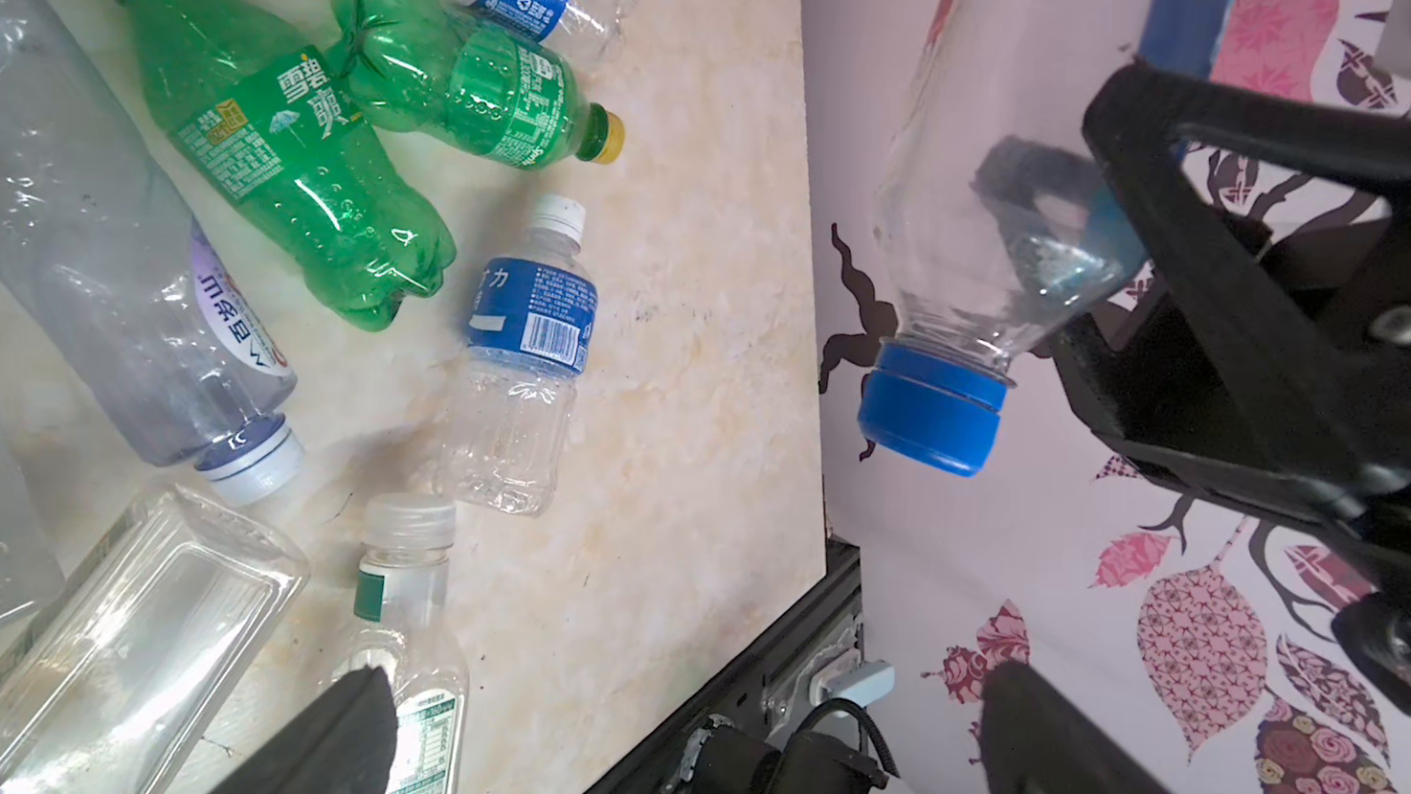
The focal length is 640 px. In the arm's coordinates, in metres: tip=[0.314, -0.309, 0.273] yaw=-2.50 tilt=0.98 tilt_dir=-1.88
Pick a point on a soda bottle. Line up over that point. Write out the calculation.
Soda bottle: pixel (273, 133)
Where the gripper would land: (214, 513)
Gap right in the image ≈ 0.012 m
Gap up in the image ≈ 0.127 m
Image right, in the arm's axes = (cos(yaw), sin(yaw)) = (cos(-2.50), sin(-2.50)) = (-0.801, -0.598)
Image up, in the arm's axes = (-sin(yaw), cos(yaw)) = (0.598, -0.801)
Move = gap right × image right + gap up × image up = 0.012 × (-0.801, -0.598) + 0.127 × (0.598, -0.801) = (0.066, -0.109) m
Target = tip + move = (0.314, -0.309) + (0.066, -0.109) = (0.380, -0.418) m
Length of the move = √(0.066² + (-0.109)²) = 0.127 m
Already lined up (within 0.02 m)? 0.127 ≥ 0.02, so no
